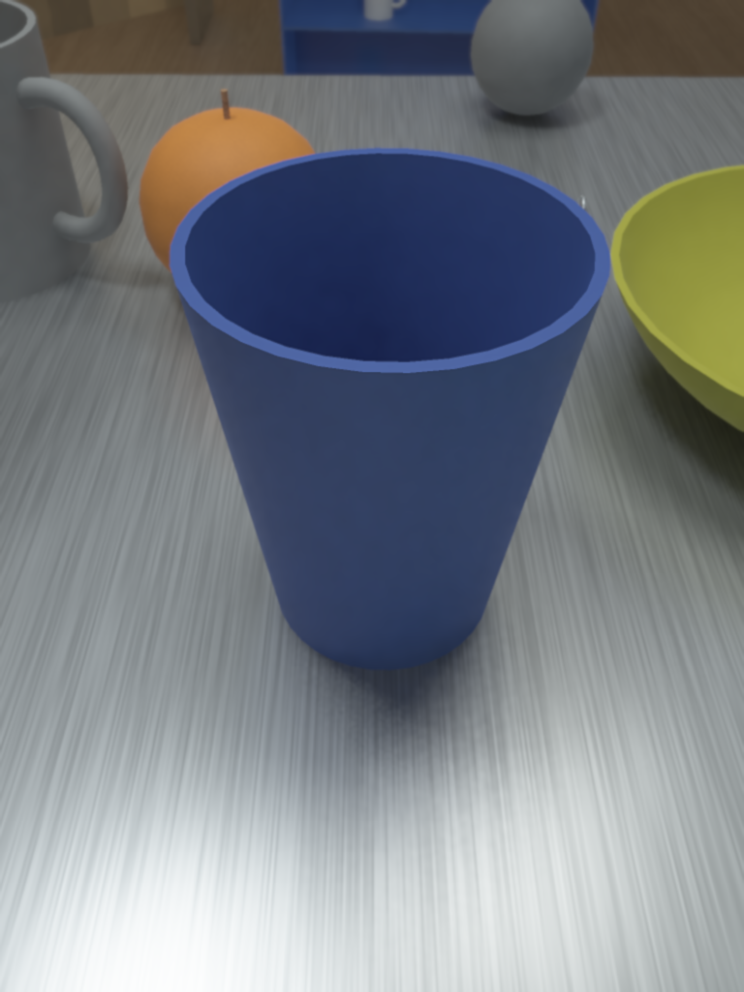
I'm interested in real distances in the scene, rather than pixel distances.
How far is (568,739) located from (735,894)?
0.05m

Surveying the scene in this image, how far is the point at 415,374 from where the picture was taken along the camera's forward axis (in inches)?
5.82

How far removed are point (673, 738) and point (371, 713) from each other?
0.254 ft

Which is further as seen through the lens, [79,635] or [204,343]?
[79,635]

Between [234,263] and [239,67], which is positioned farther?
[239,67]

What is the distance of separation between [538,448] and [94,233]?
0.24 meters

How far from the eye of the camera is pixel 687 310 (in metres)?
0.34

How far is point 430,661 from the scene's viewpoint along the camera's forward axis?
0.776ft

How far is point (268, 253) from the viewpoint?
21.1cm

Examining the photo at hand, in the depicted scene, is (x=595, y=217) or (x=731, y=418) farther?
(x=595, y=217)

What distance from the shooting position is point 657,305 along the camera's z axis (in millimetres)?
328

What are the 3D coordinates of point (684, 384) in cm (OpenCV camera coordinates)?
(10.0, -3.6, 27.8)

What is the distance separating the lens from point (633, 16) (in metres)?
2.91

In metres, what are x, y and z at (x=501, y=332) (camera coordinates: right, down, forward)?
(0.033, -0.042, 0.221)

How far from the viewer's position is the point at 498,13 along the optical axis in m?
0.46

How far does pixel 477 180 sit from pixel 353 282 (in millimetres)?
41

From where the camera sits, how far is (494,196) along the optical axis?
20.6 cm
